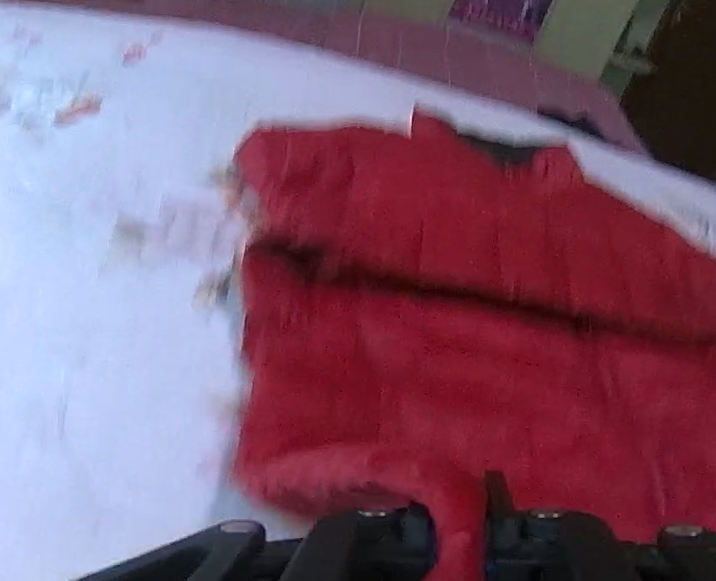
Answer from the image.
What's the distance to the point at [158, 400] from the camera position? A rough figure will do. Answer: Approx. 28 centimetres
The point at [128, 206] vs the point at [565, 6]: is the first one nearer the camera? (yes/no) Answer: Yes
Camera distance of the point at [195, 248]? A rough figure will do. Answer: Approx. 38 centimetres
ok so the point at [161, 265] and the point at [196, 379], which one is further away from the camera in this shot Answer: The point at [161, 265]
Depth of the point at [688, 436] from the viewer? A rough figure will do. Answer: Approx. 32 centimetres
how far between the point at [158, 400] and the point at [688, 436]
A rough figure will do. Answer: Approx. 29 centimetres
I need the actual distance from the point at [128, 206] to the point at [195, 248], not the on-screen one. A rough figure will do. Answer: Approx. 6 centimetres
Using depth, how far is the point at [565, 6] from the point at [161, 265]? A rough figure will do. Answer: Approx. 250 centimetres
